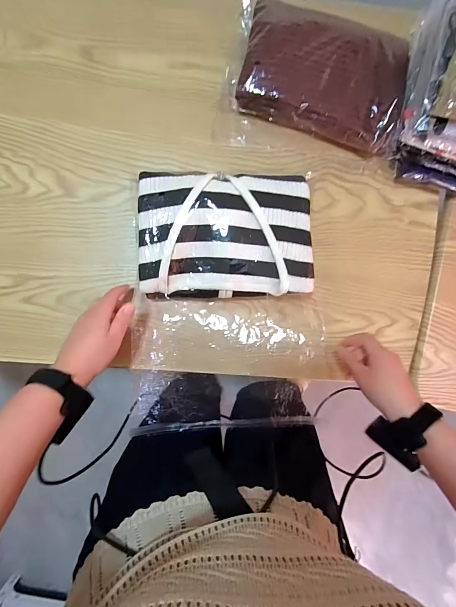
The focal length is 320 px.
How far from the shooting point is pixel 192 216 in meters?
0.423

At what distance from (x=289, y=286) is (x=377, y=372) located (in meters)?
0.161

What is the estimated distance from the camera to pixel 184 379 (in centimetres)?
48.0

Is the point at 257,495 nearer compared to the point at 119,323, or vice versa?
the point at 257,495

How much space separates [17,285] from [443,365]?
2.192 feet

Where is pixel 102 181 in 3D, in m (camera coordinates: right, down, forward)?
(-0.188, -0.183, 0.476)

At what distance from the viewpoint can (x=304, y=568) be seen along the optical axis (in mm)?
232

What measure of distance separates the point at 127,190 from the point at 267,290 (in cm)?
25.9

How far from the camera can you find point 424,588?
4.291ft

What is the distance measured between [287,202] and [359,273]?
0.171 m

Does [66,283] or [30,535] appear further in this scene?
[30,535]

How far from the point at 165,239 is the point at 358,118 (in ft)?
1.058

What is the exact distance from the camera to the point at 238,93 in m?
0.455

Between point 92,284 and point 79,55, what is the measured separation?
13.39 inches

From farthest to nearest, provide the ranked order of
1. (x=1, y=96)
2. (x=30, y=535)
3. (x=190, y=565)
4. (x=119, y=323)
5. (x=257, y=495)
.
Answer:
(x=30, y=535) > (x=1, y=96) > (x=119, y=323) > (x=257, y=495) > (x=190, y=565)

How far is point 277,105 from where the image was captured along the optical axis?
0.459m

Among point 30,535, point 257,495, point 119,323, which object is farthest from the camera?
point 30,535

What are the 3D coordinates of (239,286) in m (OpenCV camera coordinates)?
(0.016, -0.023, 0.442)

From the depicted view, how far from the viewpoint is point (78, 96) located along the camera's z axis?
0.468 meters

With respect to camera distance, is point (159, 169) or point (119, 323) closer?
point (119, 323)

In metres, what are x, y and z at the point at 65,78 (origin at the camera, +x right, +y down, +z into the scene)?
(-0.239, -0.332, 0.467)

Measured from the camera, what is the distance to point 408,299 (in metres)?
0.516

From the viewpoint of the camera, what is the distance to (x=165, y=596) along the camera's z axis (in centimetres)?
19.4
